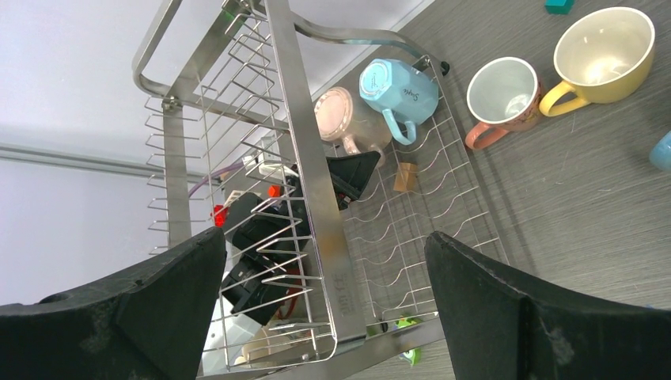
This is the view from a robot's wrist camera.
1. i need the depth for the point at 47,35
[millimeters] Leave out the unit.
555
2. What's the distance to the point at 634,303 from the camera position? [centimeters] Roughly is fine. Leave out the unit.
39
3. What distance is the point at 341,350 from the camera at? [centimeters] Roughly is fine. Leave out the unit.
21
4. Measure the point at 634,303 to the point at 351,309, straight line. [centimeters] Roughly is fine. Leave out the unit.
37
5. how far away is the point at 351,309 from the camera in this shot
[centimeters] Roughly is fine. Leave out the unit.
23
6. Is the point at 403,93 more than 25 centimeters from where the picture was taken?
Yes.
